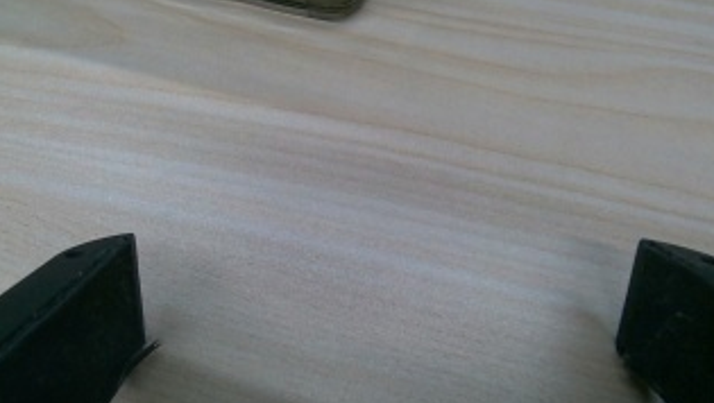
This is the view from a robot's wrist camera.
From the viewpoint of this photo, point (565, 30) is 5.4 inches away.
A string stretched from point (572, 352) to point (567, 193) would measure 1.4 inches.
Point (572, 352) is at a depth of 3.8 inches.
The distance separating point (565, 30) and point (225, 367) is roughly 4.8 inches.
